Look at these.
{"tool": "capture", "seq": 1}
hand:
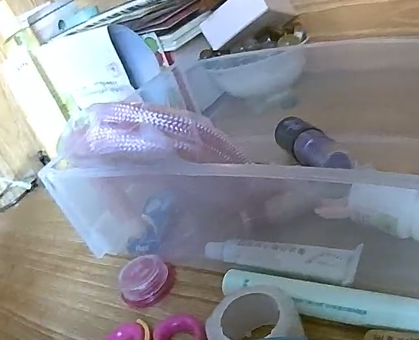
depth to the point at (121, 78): 37.1 cm
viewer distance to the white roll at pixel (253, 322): 16.7 cm
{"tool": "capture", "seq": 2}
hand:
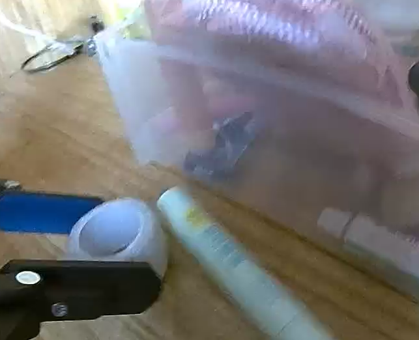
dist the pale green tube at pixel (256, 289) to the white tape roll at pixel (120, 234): 6.1 cm
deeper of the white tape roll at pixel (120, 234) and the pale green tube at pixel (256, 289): The white tape roll
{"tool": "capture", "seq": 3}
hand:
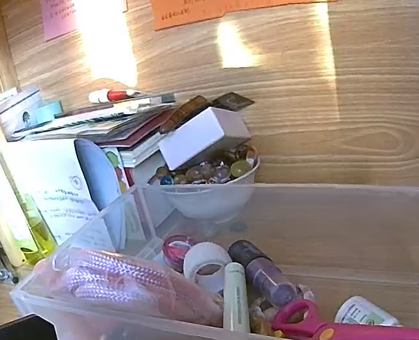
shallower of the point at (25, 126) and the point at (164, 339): The point at (164, 339)
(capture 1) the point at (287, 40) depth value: 36.3 cm
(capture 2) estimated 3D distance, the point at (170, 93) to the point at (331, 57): 7.6 cm
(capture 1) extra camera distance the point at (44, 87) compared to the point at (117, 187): 19.5 cm
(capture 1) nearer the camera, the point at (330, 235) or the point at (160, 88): The point at (330, 235)
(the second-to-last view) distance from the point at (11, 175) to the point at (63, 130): 4.9 cm
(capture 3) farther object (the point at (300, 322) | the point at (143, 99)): The point at (143, 99)
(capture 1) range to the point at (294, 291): 17.2 cm
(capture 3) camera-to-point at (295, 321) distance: 23.5 cm
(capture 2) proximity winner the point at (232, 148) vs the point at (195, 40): The point at (195, 40)
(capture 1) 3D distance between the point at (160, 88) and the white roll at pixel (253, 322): 21.9 cm
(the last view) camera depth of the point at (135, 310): 18.8 cm
